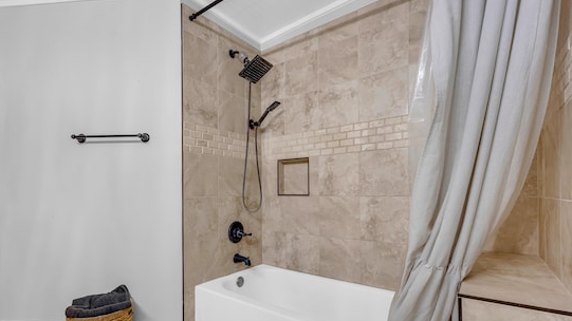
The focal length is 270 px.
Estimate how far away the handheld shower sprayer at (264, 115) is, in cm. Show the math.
Edges: (248, 127), (280, 103)
Actual size ≈ 33.1 cm
Size in pixels = √((280 − 248)² + (127 − 103)²) = 40 px
Distance = focal length × actual size / size in pixels = 270 × 33.1 / 40 = 223.4 cm
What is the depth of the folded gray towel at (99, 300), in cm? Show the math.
Edges: (65, 315), (130, 295)
Actual size ≈ 40.1 cm
Size in pixels = √((130 − 65)² + (315 − 295)²) = 68 px
Distance = focal length × actual size / size in pixels = 270 × 40.1 / 68 = 159.2 cm
